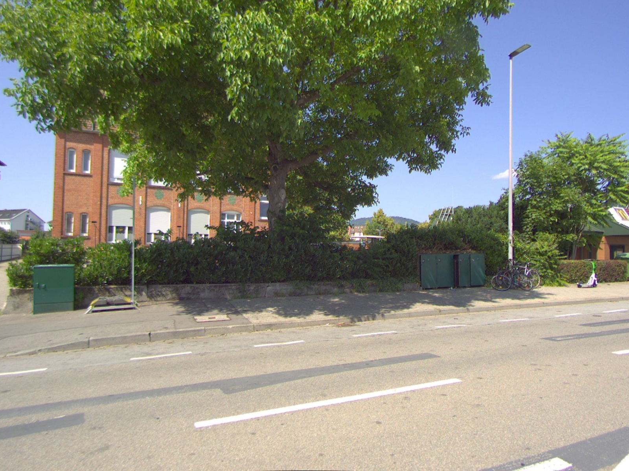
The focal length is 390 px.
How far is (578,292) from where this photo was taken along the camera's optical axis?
13267 millimetres

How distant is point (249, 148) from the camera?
11900 millimetres

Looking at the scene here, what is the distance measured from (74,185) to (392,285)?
24137 mm

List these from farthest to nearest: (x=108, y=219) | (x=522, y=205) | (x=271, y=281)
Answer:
(x=108, y=219) → (x=522, y=205) → (x=271, y=281)

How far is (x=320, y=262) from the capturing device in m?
12.1

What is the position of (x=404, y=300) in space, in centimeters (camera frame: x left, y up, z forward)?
(-260, -180, 1121)

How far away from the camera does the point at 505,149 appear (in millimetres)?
15605

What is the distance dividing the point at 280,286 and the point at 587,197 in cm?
1617

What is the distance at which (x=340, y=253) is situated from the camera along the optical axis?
42.7 ft

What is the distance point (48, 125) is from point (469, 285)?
13.8 m

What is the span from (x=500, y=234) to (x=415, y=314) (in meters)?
7.89

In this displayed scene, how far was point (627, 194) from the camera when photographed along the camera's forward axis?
18699mm

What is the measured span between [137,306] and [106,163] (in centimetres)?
2221

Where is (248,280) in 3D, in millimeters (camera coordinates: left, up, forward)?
(1923, -1263, 11188)

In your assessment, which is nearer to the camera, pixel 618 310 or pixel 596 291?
pixel 618 310

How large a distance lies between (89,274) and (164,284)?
175 centimetres

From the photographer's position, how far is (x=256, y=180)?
1321cm

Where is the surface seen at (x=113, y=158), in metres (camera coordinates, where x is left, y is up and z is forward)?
(14.70, 5.39, 28.00)

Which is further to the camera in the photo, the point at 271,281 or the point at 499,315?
the point at 271,281

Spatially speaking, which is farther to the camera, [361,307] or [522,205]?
[522,205]

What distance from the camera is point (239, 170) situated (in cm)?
1191

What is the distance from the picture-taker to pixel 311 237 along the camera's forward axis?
498 inches

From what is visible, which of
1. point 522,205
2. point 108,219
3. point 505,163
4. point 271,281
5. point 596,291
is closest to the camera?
point 271,281
